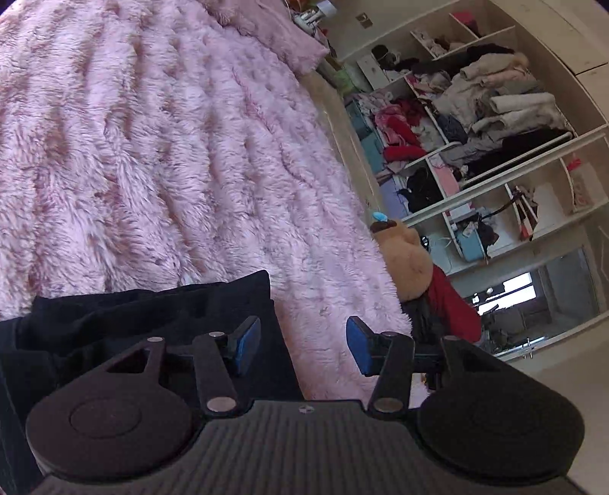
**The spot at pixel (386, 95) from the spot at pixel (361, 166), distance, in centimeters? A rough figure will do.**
165 cm

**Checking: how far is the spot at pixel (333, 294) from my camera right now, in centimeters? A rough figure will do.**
37 cm

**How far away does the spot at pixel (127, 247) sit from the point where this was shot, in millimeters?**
186 mm

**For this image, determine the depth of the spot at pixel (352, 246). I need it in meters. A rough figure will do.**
0.46 m

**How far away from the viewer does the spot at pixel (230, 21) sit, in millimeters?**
487 mm

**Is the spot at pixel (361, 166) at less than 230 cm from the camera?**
yes

